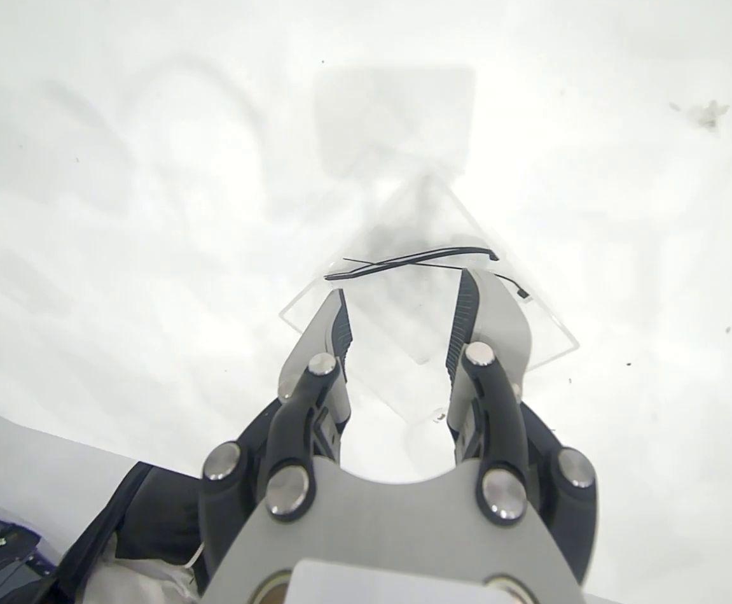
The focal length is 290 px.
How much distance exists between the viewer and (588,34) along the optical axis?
0.090 m

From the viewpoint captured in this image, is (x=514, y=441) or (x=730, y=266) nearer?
(x=514, y=441)

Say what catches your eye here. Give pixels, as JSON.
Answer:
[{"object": "clear plastic sheet", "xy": [540, 333]}]

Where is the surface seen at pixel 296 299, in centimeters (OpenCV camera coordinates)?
(-4.2, -0.2, 18.5)

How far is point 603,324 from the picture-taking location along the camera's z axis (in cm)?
14.0

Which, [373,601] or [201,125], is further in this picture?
[201,125]

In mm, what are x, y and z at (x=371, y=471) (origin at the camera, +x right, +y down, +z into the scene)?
(7, 150, 259)

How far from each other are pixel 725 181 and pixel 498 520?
0.160m

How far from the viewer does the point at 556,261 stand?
5.16 inches

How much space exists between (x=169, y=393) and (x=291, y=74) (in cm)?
26.8

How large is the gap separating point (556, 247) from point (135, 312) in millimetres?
280

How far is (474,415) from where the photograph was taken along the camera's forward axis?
0.071 meters

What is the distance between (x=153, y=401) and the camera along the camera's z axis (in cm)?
28.3

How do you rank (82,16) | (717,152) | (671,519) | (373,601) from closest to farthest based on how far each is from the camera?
1. (373,601)
2. (717,152)
3. (82,16)
4. (671,519)

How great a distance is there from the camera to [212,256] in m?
0.185

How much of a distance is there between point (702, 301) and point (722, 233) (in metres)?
0.035

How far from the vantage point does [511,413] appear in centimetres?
6.8

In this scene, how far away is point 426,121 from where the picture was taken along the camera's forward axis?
118 millimetres
